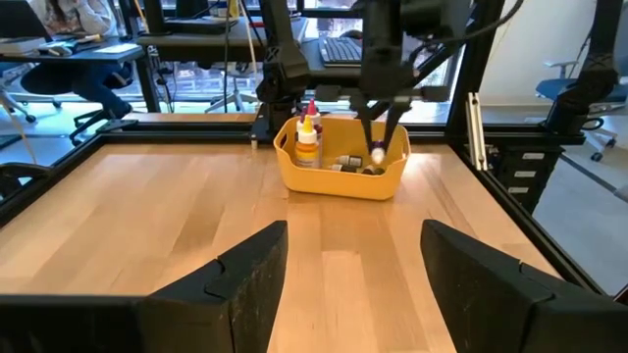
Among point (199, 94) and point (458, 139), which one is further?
point (199, 94)

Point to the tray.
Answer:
[342, 164]

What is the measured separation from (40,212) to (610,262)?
207.7 centimetres

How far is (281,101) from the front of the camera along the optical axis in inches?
24.08

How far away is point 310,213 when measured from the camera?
0.463m

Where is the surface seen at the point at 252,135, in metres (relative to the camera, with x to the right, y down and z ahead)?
(-0.127, -0.087, 0.628)

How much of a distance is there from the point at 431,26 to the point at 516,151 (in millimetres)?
415

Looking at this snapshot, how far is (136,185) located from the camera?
20.06 inches

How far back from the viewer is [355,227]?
17.25 inches

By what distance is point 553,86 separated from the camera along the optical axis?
248.5 centimetres

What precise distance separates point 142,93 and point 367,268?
82.42 inches

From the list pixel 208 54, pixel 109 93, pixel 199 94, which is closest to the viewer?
pixel 208 54

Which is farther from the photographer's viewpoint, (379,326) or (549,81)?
(549,81)

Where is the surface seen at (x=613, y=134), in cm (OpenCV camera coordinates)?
(235.5, -35.6, 249.6)

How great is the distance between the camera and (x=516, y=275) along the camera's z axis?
66 mm

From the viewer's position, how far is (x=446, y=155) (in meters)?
0.630

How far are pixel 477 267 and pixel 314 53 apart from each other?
103.0 cm

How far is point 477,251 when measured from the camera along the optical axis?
0.078m
